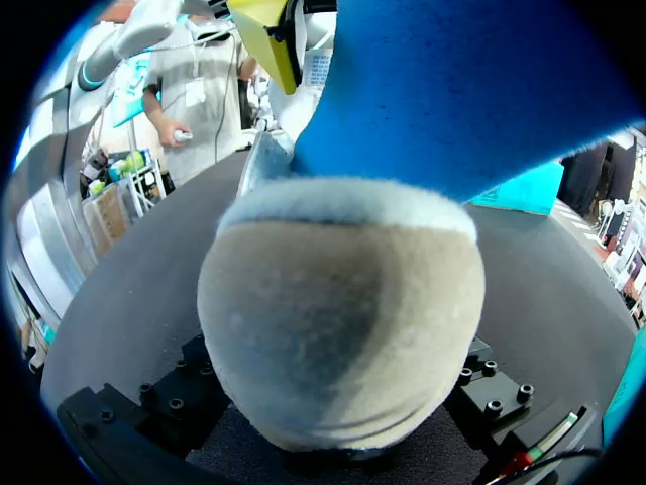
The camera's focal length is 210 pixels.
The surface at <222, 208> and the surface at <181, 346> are 234 millimeters apart.
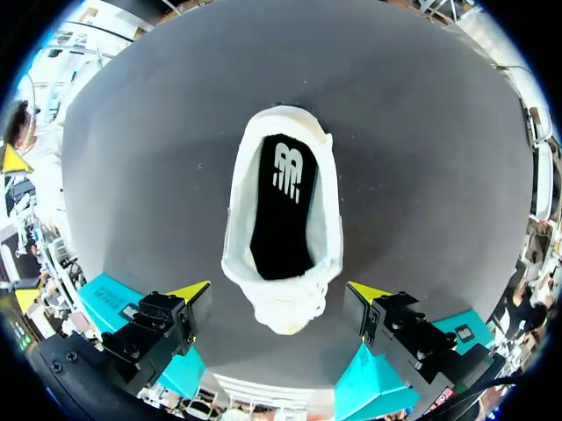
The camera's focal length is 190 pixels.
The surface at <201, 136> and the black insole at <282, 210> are 156 millimeters apart.
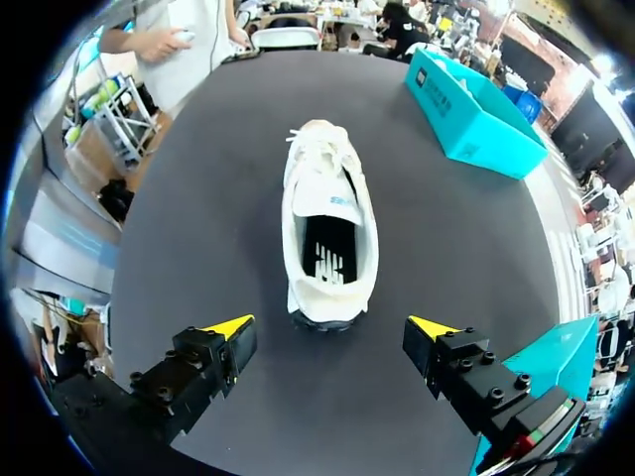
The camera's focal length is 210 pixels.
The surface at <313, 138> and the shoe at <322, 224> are 102 millimeters apart.
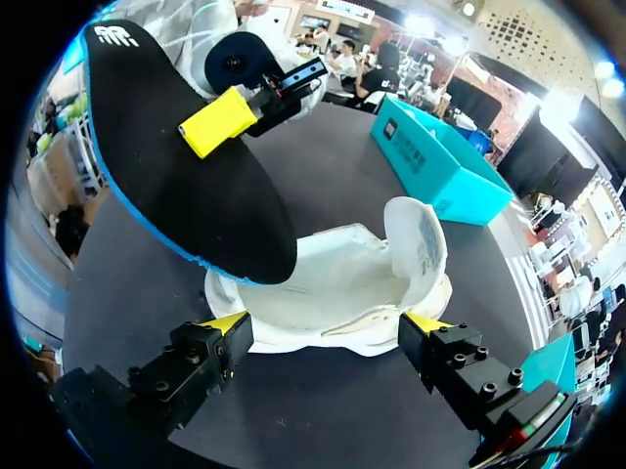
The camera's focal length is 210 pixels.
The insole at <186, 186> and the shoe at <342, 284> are 168 millimeters apart.
